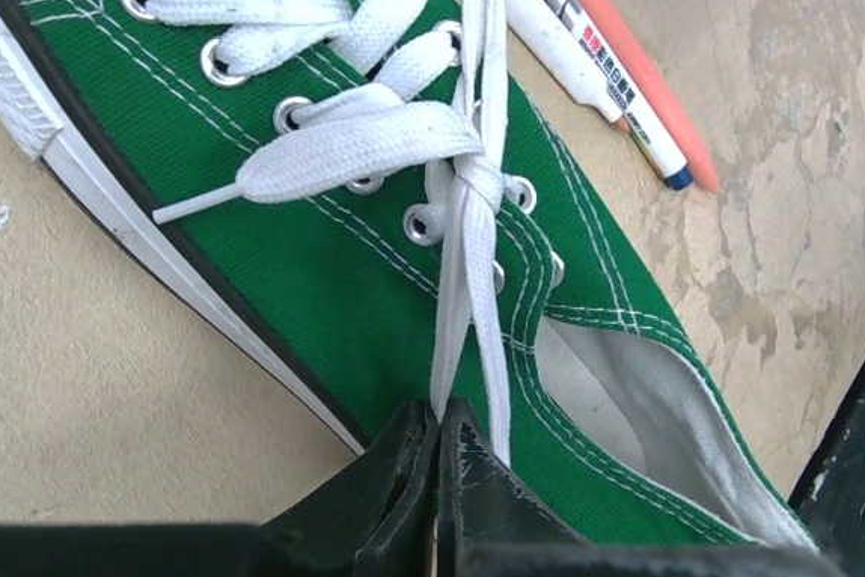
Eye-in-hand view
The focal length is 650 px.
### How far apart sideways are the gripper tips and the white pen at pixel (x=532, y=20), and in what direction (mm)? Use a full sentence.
The lateral shift required before the jaws line up with the white pen at pixel (x=532, y=20) is 27 mm right.

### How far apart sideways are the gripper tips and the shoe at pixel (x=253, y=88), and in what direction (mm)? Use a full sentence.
The lateral shift required before the jaws line up with the shoe at pixel (x=253, y=88) is 34 mm left.

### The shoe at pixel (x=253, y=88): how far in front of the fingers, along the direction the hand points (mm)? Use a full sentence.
The forward offset of the shoe at pixel (x=253, y=88) from the gripper's fingertips along the tool axis is 32 mm.

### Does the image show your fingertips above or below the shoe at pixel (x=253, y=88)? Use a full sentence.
In the image, the fingertips are below the shoe at pixel (x=253, y=88).

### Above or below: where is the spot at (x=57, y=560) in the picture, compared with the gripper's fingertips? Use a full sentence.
In the picture, the spot at (x=57, y=560) is below the gripper's fingertips.

